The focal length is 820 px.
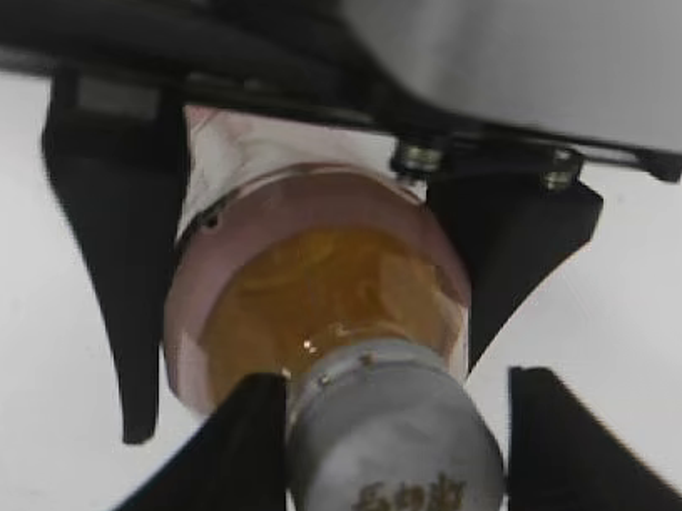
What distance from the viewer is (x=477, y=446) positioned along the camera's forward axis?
10.4 cm

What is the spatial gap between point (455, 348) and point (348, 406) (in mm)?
50

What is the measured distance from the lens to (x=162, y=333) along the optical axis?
159 mm

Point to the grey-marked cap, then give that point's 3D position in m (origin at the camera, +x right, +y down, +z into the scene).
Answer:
(396,485), at (0.007, 0.029, 0.102)

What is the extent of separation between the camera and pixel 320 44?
12.4cm

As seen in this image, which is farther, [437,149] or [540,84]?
[437,149]

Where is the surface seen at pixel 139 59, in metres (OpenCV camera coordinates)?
(-0.033, -0.032, 0.139)

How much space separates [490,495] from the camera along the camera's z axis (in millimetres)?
106

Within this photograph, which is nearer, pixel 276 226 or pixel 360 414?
pixel 360 414

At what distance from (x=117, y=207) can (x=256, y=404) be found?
0.050 meters

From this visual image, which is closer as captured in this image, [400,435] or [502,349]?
[400,435]

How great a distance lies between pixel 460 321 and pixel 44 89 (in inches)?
7.93

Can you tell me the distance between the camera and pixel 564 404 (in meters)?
0.102

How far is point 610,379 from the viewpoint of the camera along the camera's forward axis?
37.6 cm

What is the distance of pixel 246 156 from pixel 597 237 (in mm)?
227

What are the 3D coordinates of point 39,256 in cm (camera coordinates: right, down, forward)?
(-10.8, 0.0, 30.6)

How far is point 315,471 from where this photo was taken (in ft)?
0.332

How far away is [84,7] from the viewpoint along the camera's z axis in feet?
0.425
